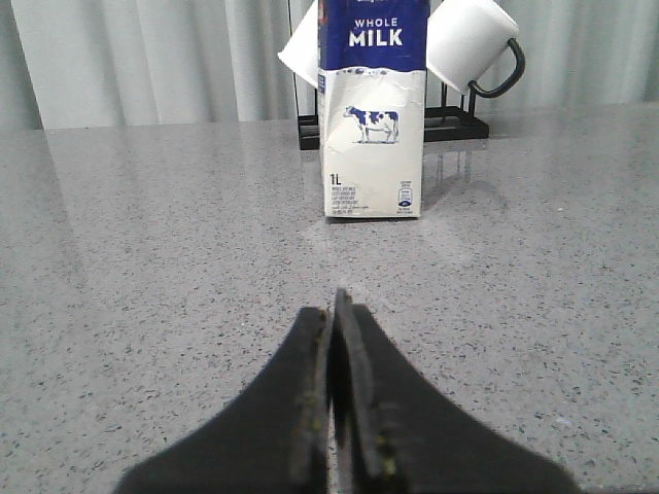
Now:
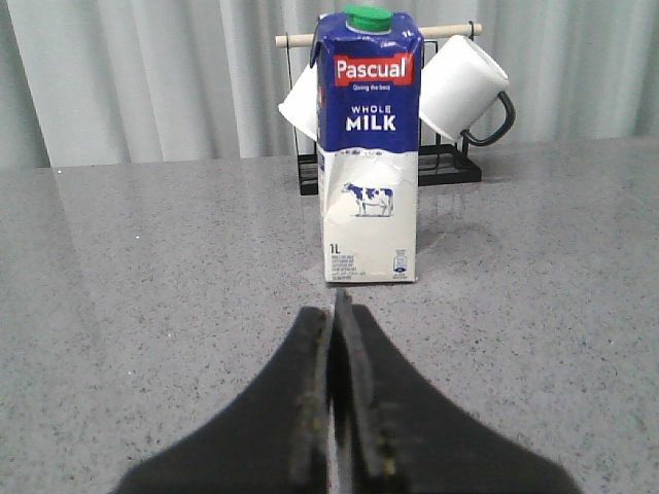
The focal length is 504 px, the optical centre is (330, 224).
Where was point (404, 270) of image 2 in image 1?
[409, 204]
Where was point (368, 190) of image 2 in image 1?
[371, 114]
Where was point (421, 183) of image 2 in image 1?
[426, 136]
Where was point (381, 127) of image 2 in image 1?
[386, 42]
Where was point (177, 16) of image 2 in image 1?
out of view
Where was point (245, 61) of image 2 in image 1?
[244, 19]
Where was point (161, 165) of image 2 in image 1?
[156, 128]
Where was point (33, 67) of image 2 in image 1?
[26, 23]
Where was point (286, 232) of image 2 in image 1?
[285, 180]
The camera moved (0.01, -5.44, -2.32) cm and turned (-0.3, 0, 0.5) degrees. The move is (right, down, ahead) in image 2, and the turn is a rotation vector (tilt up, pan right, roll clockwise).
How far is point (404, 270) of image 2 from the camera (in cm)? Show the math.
Match in image 1: (409, 204)
Lens distortion: small
With the camera's turn undone = (409, 204) rotated by (0.3, 0, -0.5) degrees = (409, 201)
Disparity in y = 201 - 270 = -69 px
Pixels from centre = 201 - 224 = -23 px
Depth = (focal length · move down - pixels from centre · move ahead) / disparity = (504 · (-5.44) - (-23) · (-2.32)) / (-69) = (-2741.76 - 53.36) / (-69) = -2795.12 / (-69) = 40.5 cm
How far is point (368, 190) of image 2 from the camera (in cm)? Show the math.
Match in image 1: (371, 114)
Lens distortion: small
With the camera's turn undone = (371, 114) rotated by (0.3, 0, -0.5) degrees = (370, 111)
Disparity in y = 111 - 190 = -79 px
Pixels from centre = 111 - 224 = -113 px
Depth = (focal length · move down - pixels from centre · move ahead) / disparity = (504 · (-5.44) - (-113) · (-2.32)) / (-79) = (-2741.76 - 262.16) / (-79) = -3003.92 / (-79) = 38.0 cm
